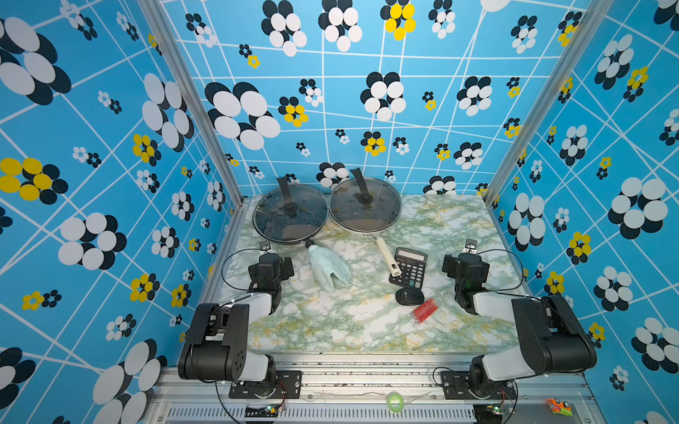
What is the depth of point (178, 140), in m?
0.842
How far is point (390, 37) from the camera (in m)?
0.773
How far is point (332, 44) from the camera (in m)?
0.789
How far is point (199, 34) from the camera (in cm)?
76.0
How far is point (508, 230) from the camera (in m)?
1.125
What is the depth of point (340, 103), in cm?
92.6
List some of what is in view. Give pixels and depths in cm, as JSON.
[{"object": "orange toy car", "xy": [556, 406], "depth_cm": 69.8}, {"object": "red items in bag", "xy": [422, 312], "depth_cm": 87.8}, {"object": "right green circuit board", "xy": [486, 412], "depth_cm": 71.3}, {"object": "black computer mouse", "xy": [408, 296], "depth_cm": 89.5}]
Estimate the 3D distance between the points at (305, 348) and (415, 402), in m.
0.351
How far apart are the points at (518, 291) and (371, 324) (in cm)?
54.9
